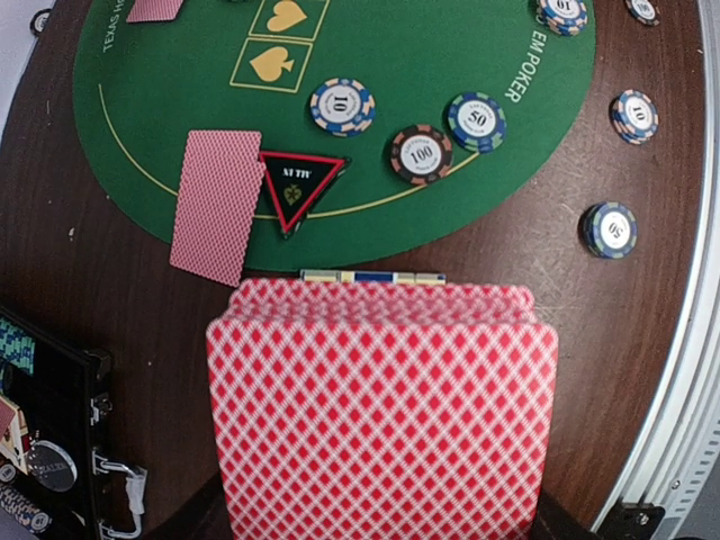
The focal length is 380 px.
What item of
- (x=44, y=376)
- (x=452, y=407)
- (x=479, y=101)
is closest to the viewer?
(x=452, y=407)

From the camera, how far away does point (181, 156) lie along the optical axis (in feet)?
0.831

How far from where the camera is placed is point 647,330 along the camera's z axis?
0.244m

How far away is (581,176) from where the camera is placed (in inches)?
9.43

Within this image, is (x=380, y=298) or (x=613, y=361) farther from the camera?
(x=613, y=361)

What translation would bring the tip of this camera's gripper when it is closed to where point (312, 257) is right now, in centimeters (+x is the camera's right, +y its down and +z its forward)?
(-4.0, -6.9, 16.0)

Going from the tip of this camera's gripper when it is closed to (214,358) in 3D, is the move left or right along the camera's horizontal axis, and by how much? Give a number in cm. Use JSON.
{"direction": "left", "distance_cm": 3.0}

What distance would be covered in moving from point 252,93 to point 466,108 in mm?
154

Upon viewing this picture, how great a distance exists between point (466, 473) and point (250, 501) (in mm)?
43

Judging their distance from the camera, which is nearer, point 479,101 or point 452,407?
point 452,407

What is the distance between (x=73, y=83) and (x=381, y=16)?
0.298m

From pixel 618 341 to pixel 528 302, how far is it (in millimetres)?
240

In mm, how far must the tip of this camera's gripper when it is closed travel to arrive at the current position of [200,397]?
224

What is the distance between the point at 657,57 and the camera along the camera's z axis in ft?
0.739

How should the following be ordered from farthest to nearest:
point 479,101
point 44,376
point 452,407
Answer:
point 44,376, point 479,101, point 452,407

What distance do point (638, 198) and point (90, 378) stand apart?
17.96 inches

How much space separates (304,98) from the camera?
245 millimetres

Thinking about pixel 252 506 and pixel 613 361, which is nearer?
pixel 252 506

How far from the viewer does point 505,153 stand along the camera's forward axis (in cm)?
24.0

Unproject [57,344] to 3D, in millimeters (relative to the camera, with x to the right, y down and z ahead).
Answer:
(-264, 54, 243)

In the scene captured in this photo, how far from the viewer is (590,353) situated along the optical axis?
9.76 inches

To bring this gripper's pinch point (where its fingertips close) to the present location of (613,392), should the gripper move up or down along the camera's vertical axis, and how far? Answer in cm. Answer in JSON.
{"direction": "down", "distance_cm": 3.4}

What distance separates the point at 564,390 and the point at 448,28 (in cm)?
28.4

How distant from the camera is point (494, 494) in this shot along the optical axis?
0.061 m

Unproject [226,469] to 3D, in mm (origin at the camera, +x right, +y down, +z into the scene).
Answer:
(-28, 37, 65)

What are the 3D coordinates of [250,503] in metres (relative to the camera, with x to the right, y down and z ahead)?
(-0.024, 0.045, 0.065)

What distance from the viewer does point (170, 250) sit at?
0.261 meters
